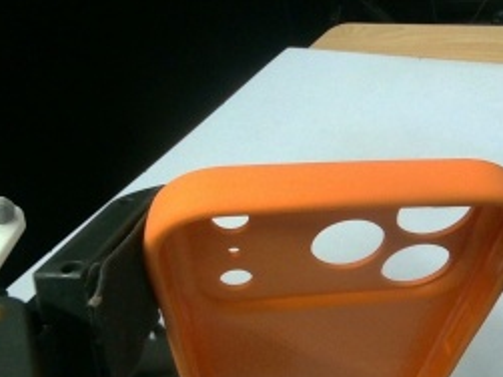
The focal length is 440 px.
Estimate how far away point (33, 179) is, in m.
0.890
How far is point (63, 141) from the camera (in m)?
0.920
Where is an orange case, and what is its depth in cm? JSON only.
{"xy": [317, 345], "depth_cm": 10.7}
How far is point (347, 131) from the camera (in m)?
0.400
